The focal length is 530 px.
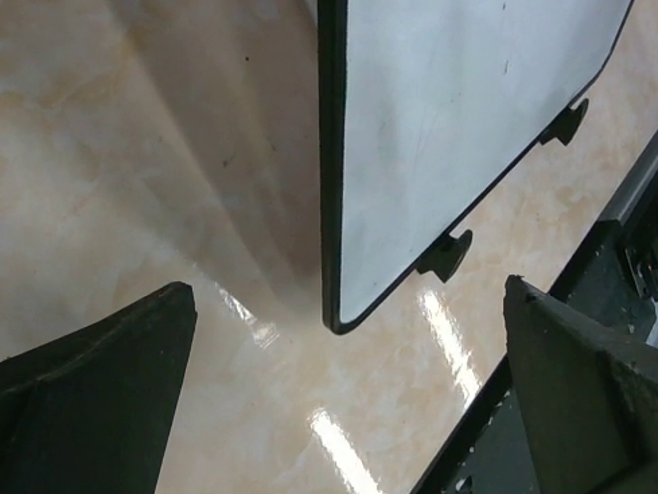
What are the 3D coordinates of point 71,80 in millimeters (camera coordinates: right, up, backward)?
(-86, 56, -176)

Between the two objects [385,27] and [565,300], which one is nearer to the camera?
[385,27]

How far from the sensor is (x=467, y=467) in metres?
0.31

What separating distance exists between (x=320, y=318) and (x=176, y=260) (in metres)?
0.07

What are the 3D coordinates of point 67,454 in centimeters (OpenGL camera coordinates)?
(-4.2, -3.3, -8.6)

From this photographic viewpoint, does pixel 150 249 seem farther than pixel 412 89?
Yes

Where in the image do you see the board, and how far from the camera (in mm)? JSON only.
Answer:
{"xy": [443, 78], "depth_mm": 170}

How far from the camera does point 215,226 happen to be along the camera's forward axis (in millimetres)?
209

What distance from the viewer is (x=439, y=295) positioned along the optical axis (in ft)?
0.97

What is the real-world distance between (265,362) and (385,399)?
3.01 inches

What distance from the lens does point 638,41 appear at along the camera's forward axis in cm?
47.4

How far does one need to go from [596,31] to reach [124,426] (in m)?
0.31

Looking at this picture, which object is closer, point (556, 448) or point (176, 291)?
point (556, 448)

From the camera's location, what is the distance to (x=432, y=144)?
19.1 centimetres

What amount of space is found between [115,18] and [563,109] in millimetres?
266

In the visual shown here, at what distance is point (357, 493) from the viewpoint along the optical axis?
25.7cm

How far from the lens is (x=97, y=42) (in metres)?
0.18

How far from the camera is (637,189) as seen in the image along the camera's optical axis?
18.19 inches
